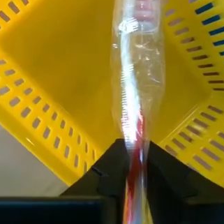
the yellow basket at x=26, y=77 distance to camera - 13.5 centimeters
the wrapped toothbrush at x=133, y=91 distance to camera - 9.6 centimeters
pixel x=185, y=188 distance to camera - 6.1 centimeters
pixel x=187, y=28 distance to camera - 13.4 centimeters
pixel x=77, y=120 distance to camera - 14.8 centimeters
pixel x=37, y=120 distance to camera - 10.5 centimeters
